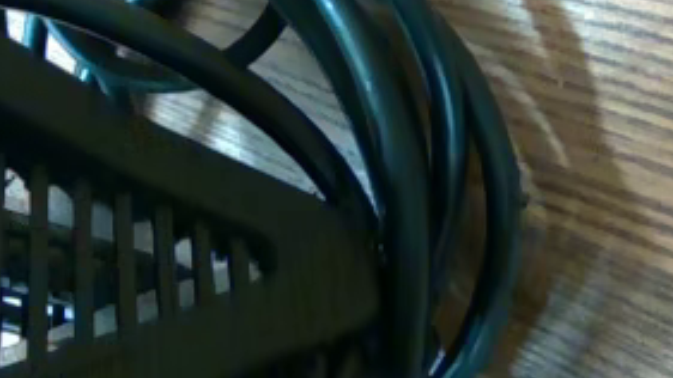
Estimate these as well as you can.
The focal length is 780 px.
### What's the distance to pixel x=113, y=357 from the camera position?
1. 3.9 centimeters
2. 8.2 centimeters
2. 8.2 centimeters

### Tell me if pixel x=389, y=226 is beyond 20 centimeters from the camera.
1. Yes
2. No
2. No

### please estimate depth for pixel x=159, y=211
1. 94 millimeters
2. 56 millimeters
1. 94 millimeters

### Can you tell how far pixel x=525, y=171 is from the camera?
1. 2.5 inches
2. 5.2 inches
2. 5.2 inches

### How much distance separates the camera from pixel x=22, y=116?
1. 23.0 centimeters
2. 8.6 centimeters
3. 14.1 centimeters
2. 8.6 centimeters

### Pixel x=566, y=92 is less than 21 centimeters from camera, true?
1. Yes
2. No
1. Yes

